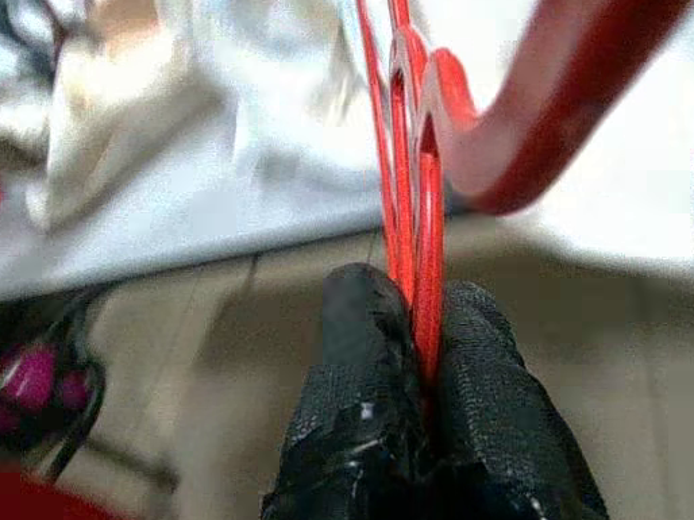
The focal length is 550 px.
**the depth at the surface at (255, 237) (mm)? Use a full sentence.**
The estimated depth of the surface at (255, 237) from the camera is 282 millimetres.

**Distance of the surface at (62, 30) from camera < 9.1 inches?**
No

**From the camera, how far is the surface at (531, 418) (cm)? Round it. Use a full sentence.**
The z-distance from the camera to the surface at (531, 418) is 6 centimetres.

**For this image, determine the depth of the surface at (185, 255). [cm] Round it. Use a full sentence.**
The surface at (185, 255) appears at a camera distance of 31 centimetres.

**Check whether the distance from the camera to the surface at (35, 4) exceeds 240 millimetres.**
Yes

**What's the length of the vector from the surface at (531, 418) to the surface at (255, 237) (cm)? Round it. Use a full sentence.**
In the real scene, the surface at (531, 418) and the surface at (255, 237) are separated by 23 centimetres, point to point.

